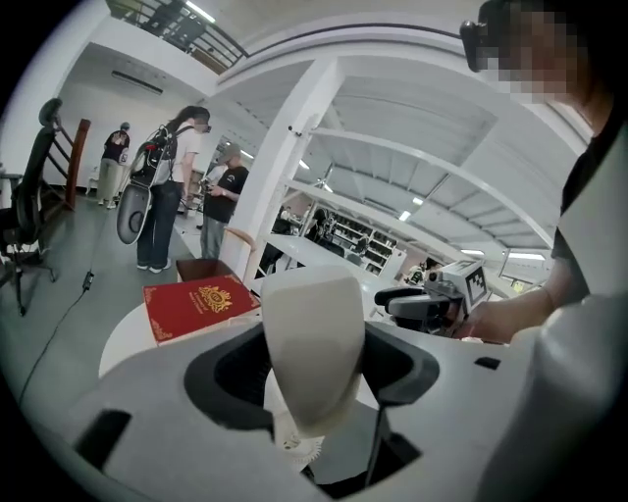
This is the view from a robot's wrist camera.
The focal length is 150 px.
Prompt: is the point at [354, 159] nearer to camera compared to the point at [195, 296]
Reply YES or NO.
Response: NO

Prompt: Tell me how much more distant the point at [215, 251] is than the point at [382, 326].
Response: approximately 148.0 cm

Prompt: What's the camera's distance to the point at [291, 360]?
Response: approximately 7.7 cm

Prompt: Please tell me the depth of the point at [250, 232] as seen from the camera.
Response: approximately 102.5 cm

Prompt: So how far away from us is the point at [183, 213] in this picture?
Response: approximately 330.5 cm

